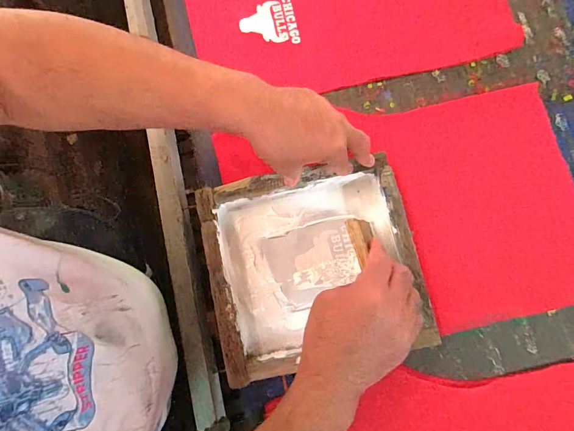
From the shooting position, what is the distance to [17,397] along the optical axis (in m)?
0.245

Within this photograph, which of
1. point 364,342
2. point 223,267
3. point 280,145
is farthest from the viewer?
point 223,267

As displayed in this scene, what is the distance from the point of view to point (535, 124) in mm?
500

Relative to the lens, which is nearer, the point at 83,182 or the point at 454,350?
the point at 454,350

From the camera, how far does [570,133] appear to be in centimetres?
50.8

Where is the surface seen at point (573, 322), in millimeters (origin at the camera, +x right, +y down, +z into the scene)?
(376, 140, 456)

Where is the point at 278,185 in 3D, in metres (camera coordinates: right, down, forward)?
(-0.011, -0.039, 0.454)

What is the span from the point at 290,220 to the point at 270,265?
6.7 centimetres

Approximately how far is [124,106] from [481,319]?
490 millimetres

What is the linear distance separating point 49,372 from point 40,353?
19 millimetres

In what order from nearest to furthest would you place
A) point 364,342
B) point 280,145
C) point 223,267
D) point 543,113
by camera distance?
point 364,342 < point 280,145 < point 223,267 < point 543,113

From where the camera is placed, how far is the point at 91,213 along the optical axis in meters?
0.529

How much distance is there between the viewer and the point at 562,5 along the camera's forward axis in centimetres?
54.2

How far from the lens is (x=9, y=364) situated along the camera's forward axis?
247 mm

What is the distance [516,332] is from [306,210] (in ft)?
1.044

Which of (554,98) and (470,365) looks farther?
(554,98)

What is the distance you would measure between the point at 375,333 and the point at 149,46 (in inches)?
12.71

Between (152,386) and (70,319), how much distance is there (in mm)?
123

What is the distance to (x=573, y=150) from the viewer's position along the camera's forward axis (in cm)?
50.5

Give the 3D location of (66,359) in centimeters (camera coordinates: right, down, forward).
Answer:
(-18.1, 11.8, 28.5)

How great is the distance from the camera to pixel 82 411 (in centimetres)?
28.8

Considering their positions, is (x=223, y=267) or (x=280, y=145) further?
(x=223, y=267)

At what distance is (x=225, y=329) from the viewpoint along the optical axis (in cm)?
42.0
